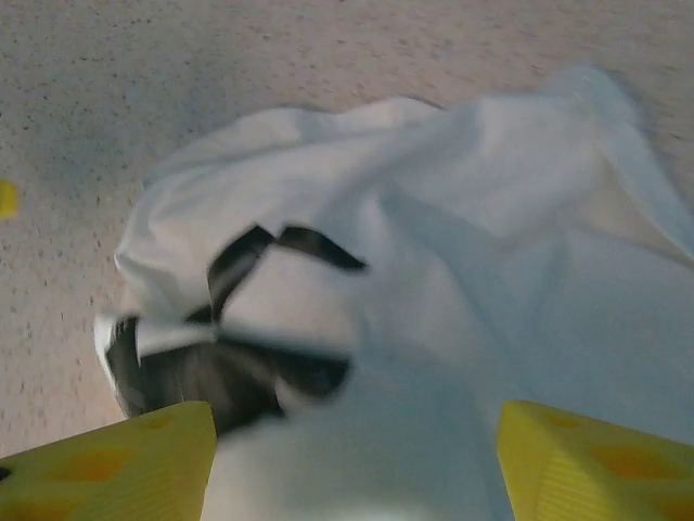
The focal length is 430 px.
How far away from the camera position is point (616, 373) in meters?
0.192

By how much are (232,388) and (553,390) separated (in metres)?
0.144

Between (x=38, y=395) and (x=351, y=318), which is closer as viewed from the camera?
(x=351, y=318)

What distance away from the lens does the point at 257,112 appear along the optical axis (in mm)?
262

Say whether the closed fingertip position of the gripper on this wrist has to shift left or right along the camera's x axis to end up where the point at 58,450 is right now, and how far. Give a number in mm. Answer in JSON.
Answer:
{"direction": "left", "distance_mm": 50}

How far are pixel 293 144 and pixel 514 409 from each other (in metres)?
0.204

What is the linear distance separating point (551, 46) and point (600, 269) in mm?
129

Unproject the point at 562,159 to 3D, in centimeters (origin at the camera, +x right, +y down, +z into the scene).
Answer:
(11.1, -5.5, 22.0)

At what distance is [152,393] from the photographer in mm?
150

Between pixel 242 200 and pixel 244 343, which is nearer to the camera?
pixel 244 343

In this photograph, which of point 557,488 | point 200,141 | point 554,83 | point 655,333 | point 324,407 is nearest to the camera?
point 557,488

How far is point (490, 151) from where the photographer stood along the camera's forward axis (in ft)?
0.741

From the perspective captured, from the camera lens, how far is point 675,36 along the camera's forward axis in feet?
0.736

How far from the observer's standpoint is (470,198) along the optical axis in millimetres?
223

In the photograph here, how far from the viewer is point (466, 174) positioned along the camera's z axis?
0.224 m

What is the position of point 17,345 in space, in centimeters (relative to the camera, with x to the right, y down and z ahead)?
(-19.9, 4.9, 25.3)

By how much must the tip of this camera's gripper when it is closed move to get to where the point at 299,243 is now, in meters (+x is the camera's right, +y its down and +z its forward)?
(-0.019, -0.042, 0.064)

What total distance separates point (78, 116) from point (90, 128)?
0.051ft

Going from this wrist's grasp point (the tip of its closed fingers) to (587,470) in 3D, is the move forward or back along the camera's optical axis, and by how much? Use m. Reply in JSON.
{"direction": "back", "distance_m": 0.031}

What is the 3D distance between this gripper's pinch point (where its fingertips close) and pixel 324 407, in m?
0.053

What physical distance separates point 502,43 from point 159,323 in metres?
0.234

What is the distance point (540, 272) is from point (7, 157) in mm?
350

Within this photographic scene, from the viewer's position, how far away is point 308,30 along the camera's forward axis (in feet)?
0.885

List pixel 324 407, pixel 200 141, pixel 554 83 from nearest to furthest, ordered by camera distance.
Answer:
pixel 324 407, pixel 554 83, pixel 200 141

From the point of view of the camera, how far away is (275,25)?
10.84 inches

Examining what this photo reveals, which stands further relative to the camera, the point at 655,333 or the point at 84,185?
the point at 84,185

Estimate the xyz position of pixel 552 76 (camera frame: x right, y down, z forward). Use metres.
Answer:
(0.112, -0.104, 0.232)
